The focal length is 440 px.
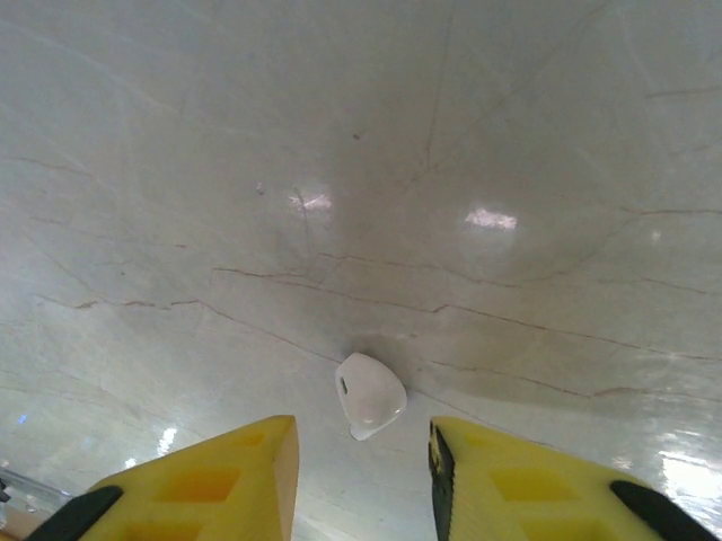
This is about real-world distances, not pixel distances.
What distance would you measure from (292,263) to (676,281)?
2.54 inches

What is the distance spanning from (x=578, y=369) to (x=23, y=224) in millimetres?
134

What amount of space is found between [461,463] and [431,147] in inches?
1.92

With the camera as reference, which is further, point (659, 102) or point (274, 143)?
point (274, 143)

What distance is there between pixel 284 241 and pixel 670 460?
0.09 m

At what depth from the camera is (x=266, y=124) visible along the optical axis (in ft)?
0.23

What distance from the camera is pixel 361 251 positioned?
8.1cm

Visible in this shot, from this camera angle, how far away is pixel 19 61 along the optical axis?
0.258 feet

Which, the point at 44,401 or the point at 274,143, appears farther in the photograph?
the point at 44,401

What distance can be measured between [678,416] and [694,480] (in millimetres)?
22

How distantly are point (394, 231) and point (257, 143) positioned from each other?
1.07 inches

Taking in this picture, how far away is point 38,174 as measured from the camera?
0.320ft

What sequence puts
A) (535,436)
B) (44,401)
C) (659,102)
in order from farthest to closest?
(44,401)
(535,436)
(659,102)

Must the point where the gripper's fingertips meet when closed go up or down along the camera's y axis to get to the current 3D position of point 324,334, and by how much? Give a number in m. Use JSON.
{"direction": "up", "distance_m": 0.021}

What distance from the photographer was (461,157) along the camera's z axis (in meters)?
0.06

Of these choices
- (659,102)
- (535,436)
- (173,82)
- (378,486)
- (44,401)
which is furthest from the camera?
(44,401)

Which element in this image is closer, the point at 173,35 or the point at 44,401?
the point at 173,35

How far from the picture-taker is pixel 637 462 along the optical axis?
94mm

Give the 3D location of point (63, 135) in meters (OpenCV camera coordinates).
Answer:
(-0.058, -0.027, 0.087)

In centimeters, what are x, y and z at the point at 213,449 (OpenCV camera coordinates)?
(-2.4, 3.0, 7.4)

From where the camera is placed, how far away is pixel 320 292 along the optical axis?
0.09 metres

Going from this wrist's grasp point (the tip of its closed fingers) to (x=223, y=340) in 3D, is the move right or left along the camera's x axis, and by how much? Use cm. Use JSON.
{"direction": "left", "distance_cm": 3.6}

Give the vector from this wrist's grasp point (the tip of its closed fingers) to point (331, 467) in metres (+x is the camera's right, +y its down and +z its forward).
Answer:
(-0.010, 0.030, 0.053)

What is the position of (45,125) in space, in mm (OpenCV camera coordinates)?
(-61, -29, 87)

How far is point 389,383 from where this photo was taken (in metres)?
0.10

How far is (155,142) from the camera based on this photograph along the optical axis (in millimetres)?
80

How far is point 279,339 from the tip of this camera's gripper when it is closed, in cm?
3.1
